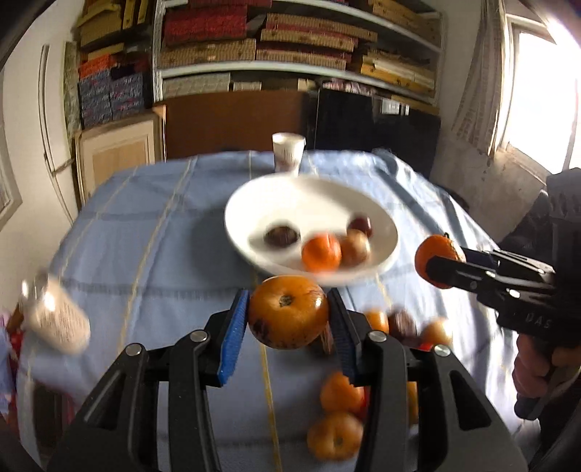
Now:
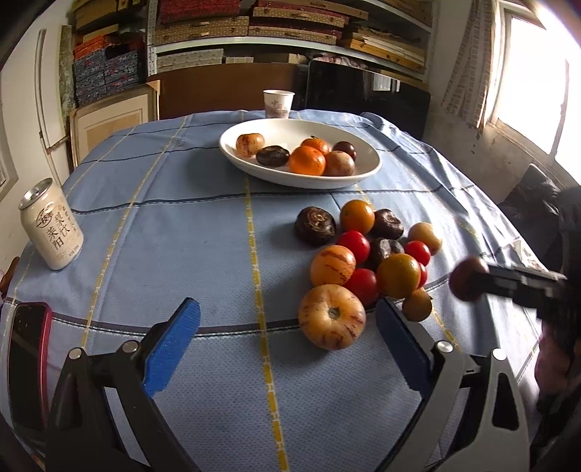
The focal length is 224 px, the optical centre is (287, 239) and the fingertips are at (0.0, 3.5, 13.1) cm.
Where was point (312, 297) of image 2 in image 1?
[320, 429]
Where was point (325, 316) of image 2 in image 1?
[330, 447]
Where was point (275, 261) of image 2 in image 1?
[287, 379]
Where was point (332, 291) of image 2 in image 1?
[339, 426]
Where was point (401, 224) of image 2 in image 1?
[414, 323]
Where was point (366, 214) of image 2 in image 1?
[380, 323]
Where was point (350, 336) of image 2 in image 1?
[350, 456]
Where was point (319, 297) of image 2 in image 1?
[326, 430]
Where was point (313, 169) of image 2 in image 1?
[328, 264]
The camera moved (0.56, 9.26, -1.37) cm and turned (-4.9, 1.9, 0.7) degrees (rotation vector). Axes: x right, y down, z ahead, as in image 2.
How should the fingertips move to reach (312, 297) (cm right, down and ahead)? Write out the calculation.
Match in image 1: (320, 429)
Lens distortion: too large to triangulate
Depth ≈ 14.7 cm
Right of the camera = (x − centre x) × depth / focal length = (312 − 287) × 14.7 / 224 = 1.6 cm
Down from the camera = (y − centre y) × depth / focal length = (297 − 239) × 14.7 / 224 = 3.8 cm
From the fingertips = (right, down, depth) − fingertips = (1.6, 3.8, 14.7) − (0.0, 3.5, 13.1) = (1.6, 0.3, 1.6) cm
Would closing now pinch that exact spot? maybe
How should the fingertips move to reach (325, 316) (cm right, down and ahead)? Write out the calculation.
Match in image 1: (330, 447)
Lens distortion: too large to triangulate
Depth ≈ 13.8 cm
Right of the camera ≈ 2.5 cm
Down from the camera ≈ 5.0 cm
From the fingertips = (right, down, depth) − fingertips = (2.5, 5.0, 13.8) − (0.0, 3.5, 13.1) = (2.5, 1.5, 0.7) cm
Would closing now pinch that exact spot? maybe
